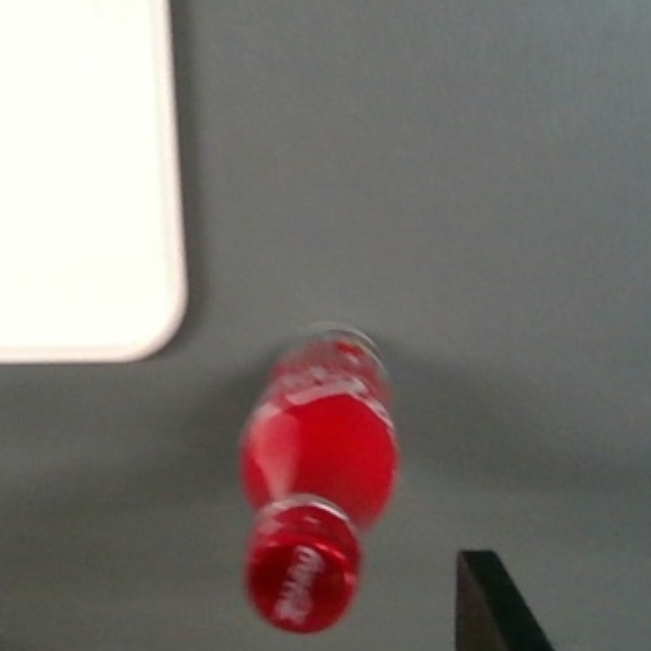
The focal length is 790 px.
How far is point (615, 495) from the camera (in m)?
0.36
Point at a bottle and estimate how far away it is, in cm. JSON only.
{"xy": [318, 450], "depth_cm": 22.7}
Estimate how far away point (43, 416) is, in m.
0.38
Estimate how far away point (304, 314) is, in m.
0.36
